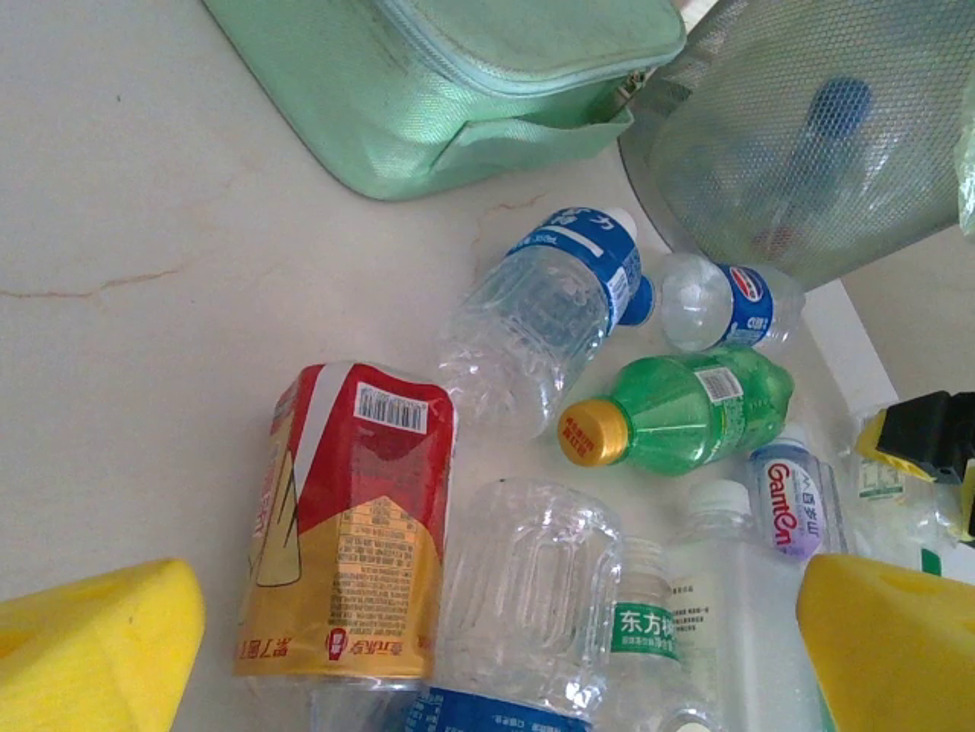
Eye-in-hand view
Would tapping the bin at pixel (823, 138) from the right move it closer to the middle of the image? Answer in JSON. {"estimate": "yes"}
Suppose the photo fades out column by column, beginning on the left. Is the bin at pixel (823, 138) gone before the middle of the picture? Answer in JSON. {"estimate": "no"}
